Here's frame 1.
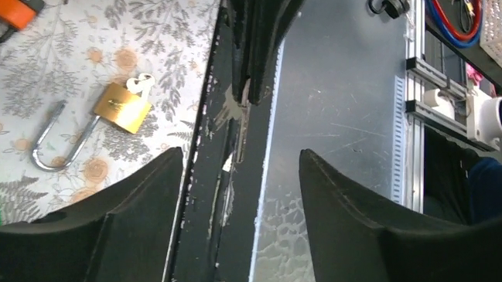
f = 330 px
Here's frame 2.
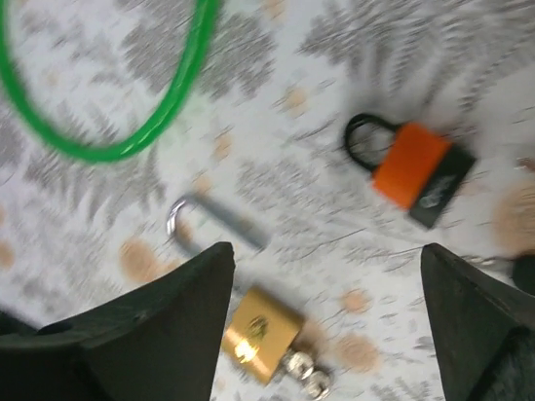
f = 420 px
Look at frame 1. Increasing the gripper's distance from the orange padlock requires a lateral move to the right.
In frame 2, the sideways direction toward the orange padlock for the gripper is right.
